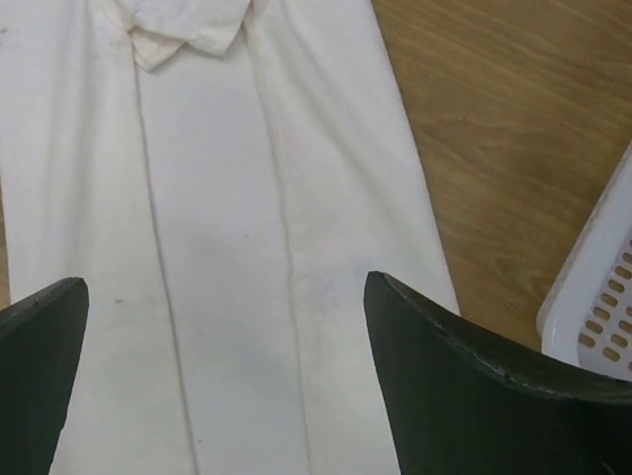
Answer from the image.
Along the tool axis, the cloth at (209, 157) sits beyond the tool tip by seventeen centimetres.
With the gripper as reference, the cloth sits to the left.
